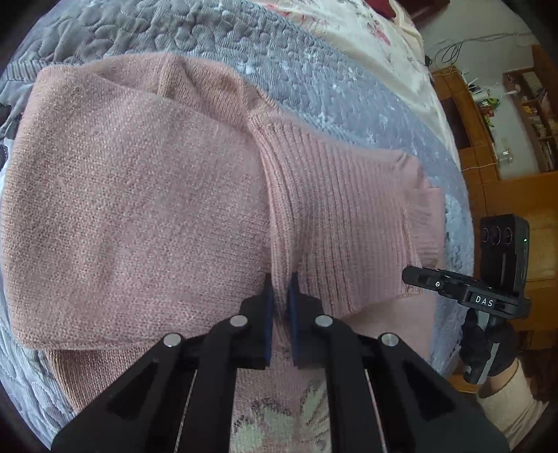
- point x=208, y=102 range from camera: 12.2 cm.
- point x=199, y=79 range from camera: 11.7 cm.
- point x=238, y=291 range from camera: 10.8 cm.
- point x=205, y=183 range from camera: 10.9 cm.
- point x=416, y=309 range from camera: 24.6 cm.
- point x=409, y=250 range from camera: 21.2 cm.
